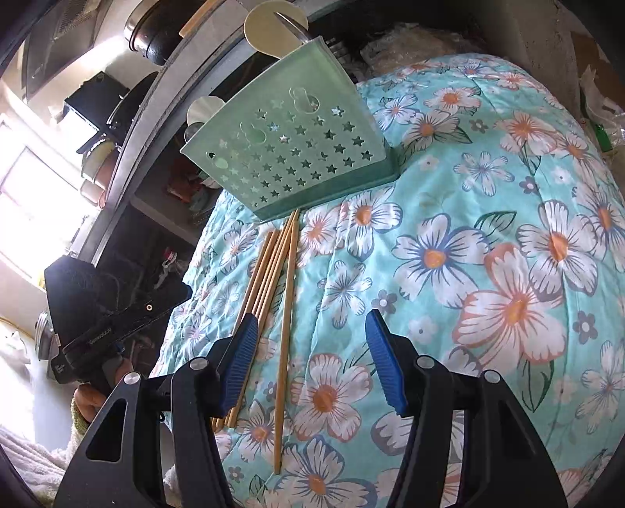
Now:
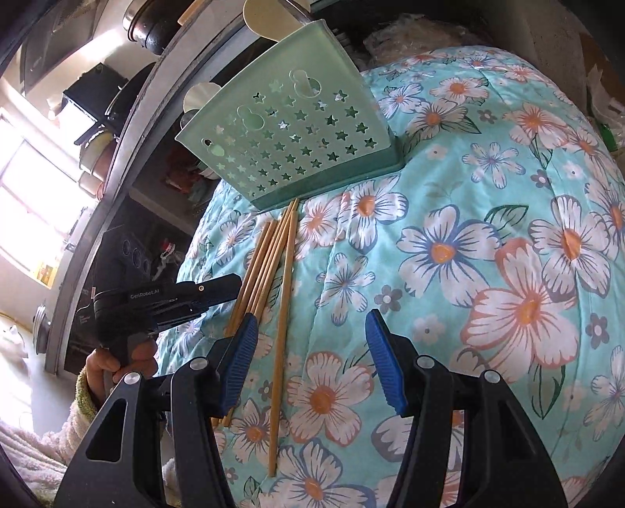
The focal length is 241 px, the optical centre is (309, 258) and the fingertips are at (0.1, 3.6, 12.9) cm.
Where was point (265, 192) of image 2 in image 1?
[267, 202]
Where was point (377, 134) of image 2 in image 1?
[372, 147]
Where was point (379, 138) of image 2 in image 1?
[375, 151]
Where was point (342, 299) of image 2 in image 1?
[342, 304]
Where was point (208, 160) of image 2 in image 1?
[212, 172]
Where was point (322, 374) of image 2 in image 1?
[323, 375]
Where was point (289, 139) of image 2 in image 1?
[289, 152]
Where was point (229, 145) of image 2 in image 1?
[232, 158]
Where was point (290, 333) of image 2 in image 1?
[293, 336]
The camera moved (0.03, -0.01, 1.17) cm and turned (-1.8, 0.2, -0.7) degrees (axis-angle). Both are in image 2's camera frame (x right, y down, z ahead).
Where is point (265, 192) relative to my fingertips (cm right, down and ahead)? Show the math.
Same point in image 1: (267, 202)
Lens distortion: small
Without the rotation = (267, 202) rotated by (1.8, -0.2, 0.7) degrees = (267, 193)
Shift in x = 267 - 265 = 2 px, too small to triangulate
Depth by eye ≈ 25.9 cm
Right of the camera ≈ -4.9 cm
Down from the camera ≈ -7.4 cm
From the fingertips = (right, down, depth) - fingertips = (-4.9, -7.4, 25.9) - (0.1, 3.6, 12.9) = (-5.0, -11.0, 13.0) cm
Between the fingers? no
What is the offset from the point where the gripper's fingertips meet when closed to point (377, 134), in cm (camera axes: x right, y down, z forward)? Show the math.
Same point in image 1: (372, 147)
Lens distortion: too large to triangulate
Depth by eye ≈ 17.1 cm
Right of the camera ≈ 5.4 cm
Down from the camera ≈ -10.0 cm
From the fingertips = (right, down, depth) - fingertips = (5.4, -10.0, 17.1) - (0.1, 3.6, 12.9) = (5.3, -13.6, 4.2) cm
Between the fingers? no
